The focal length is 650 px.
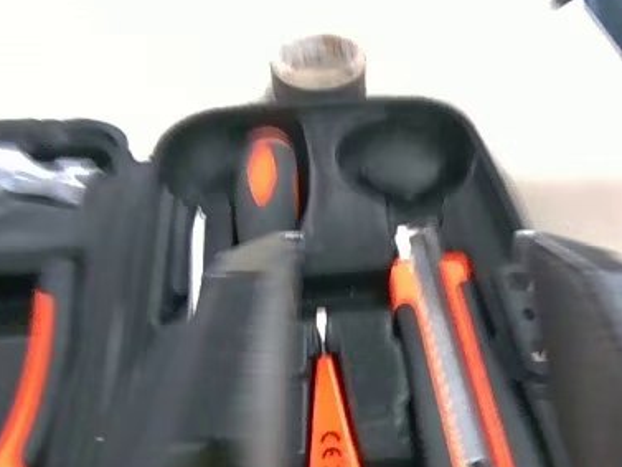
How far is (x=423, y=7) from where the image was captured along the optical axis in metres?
0.37

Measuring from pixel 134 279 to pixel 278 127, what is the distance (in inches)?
3.76

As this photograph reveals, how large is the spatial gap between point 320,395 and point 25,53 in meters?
0.25

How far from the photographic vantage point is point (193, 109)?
1.017 ft

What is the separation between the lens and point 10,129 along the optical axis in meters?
0.28

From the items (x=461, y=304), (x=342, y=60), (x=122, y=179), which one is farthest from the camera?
(x=342, y=60)

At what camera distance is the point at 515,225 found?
23.6 centimetres

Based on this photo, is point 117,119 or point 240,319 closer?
point 240,319

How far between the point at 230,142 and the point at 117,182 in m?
0.05

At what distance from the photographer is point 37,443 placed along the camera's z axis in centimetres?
19.5

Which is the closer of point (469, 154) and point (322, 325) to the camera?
point (322, 325)

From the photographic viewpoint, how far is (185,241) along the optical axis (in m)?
0.26

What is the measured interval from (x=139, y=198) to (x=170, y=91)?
3.27 inches

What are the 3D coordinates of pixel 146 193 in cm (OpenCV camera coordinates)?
(-6.3, -1.6, 25.7)

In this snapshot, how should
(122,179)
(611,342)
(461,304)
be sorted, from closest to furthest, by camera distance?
(611,342) → (461,304) → (122,179)

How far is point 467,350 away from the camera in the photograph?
8.24 inches

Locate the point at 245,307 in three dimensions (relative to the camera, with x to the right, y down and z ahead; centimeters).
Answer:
(-0.8, 0.9, 7.8)

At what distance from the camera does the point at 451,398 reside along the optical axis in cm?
19.9

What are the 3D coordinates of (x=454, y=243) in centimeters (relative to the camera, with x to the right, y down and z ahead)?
(5.4, 0.4, 24.1)

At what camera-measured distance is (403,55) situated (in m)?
0.34

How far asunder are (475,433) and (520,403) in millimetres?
20

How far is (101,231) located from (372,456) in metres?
0.13

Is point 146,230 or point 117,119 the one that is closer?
point 146,230
